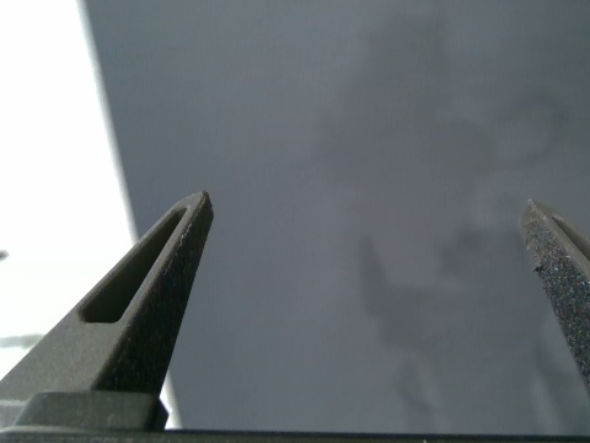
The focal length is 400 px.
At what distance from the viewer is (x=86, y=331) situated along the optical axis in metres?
0.078

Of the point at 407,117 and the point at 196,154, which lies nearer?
the point at 407,117

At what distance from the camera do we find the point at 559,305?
0.098 meters

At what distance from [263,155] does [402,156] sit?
120 millimetres

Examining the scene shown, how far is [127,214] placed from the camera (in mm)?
414

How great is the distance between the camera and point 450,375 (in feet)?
0.939

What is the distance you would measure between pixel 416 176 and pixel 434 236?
0.157 ft

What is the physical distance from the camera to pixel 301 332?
335 mm

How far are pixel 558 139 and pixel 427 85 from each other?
0.329ft

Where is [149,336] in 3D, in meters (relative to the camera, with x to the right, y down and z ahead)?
(-0.030, 0.024, 0.086)

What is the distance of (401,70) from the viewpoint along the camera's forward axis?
301 mm

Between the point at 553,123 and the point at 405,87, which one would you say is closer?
the point at 553,123

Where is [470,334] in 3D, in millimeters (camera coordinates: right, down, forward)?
(128, 82, 280)

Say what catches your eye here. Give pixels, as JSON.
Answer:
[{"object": "white worktop", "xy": [14, 148]}]

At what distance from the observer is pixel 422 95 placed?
29.4 cm

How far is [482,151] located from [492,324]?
125 millimetres

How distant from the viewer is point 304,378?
334 millimetres
